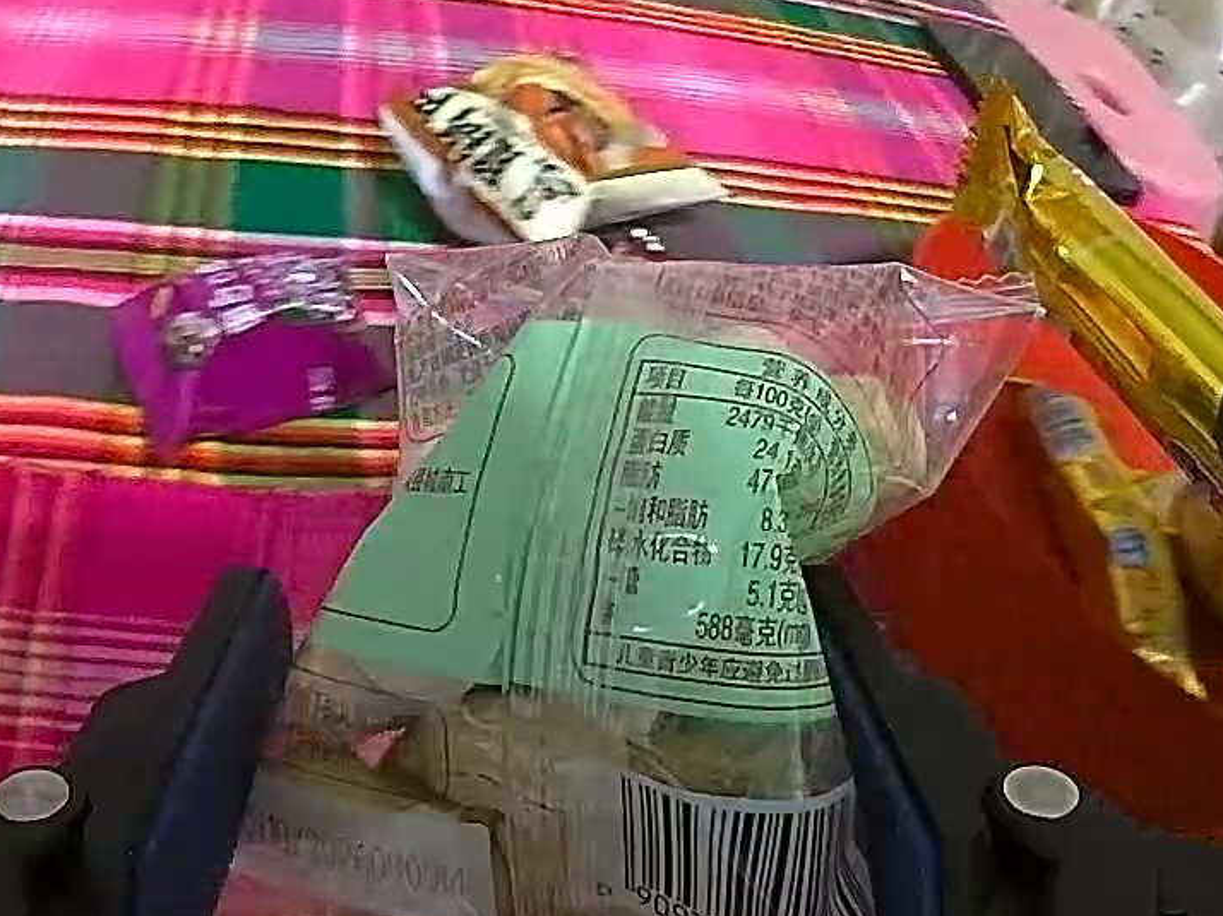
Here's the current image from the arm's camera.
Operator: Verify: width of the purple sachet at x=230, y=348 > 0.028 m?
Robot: Yes.
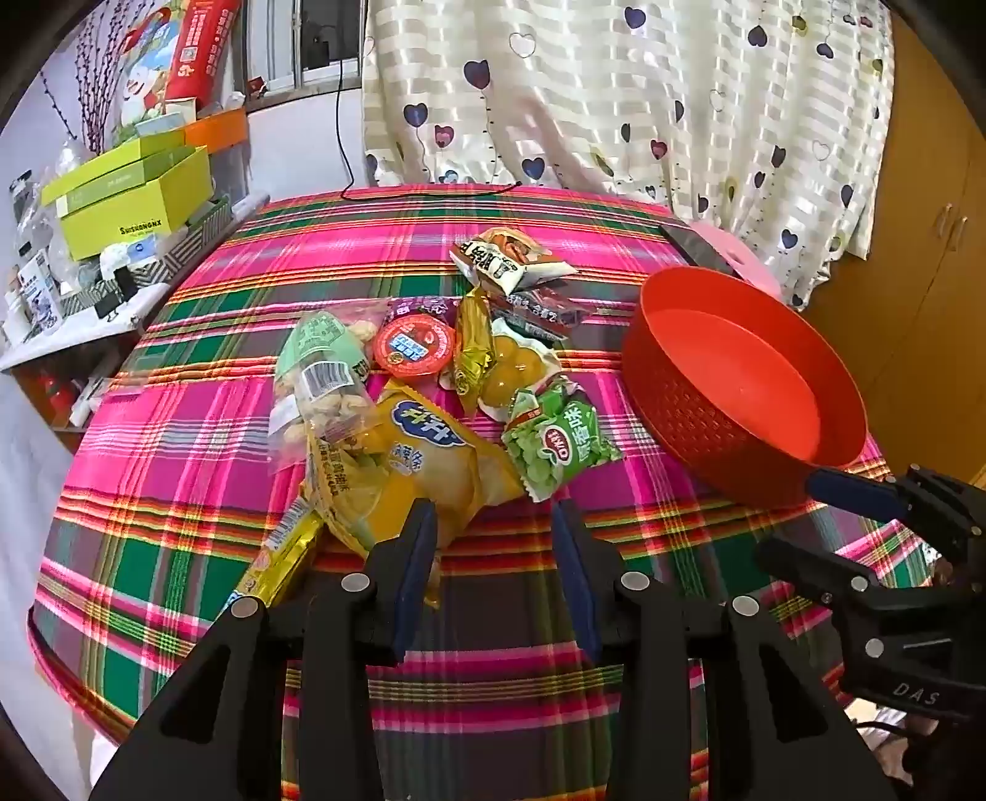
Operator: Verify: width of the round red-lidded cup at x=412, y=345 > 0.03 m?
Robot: Yes.
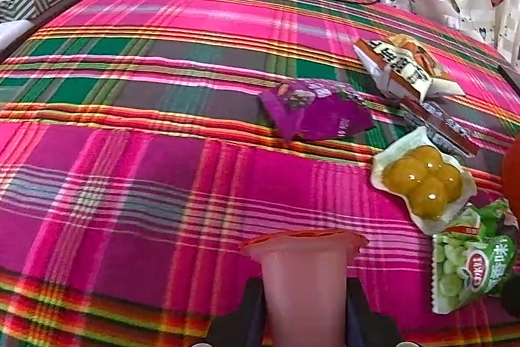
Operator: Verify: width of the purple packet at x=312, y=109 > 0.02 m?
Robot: Yes.
